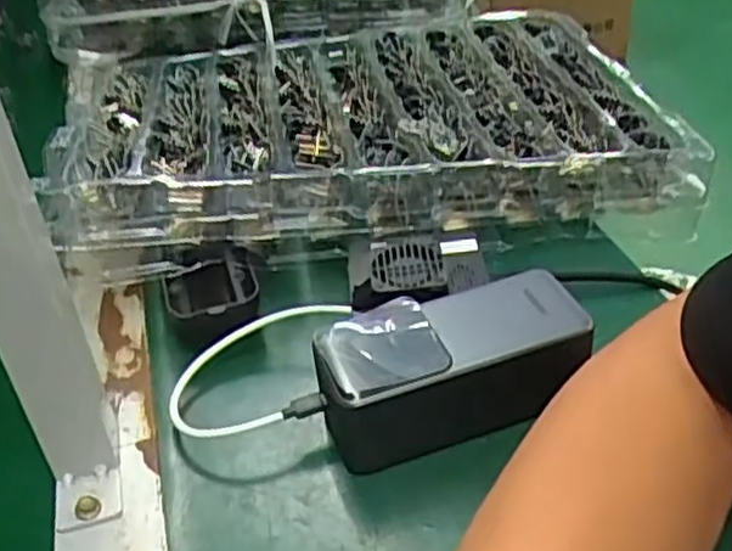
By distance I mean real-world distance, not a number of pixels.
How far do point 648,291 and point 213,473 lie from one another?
0.268m

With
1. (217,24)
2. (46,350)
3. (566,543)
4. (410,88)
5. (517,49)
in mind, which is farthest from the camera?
(217,24)

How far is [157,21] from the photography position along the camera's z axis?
0.771m

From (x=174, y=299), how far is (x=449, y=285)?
0.166 m

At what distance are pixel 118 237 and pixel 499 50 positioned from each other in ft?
1.158

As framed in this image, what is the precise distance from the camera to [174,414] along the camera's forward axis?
1.380 ft

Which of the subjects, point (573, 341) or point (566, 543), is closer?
point (566, 543)

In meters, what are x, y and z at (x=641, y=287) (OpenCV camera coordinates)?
(0.161, 0.007, 0.483)

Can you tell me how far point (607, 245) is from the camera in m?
0.523

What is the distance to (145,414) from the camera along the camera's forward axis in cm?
43.4

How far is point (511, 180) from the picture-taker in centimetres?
51.3

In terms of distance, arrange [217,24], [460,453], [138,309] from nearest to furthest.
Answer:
[460,453]
[138,309]
[217,24]

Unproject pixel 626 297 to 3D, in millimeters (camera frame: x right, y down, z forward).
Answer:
(155, 13, 489)

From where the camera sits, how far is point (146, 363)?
0.465 meters

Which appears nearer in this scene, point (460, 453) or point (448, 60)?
point (460, 453)

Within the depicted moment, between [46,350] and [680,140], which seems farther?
[680,140]

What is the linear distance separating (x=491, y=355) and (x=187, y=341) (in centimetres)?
17.7

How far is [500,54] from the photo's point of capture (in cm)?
66.0

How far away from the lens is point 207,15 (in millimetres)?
781

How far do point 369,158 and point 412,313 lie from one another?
15.6 cm

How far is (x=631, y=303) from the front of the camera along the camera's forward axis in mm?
490

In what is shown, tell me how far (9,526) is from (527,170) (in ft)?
1.141

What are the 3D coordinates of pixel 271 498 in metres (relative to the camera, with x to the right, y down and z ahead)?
(-0.045, 0.106, 0.393)
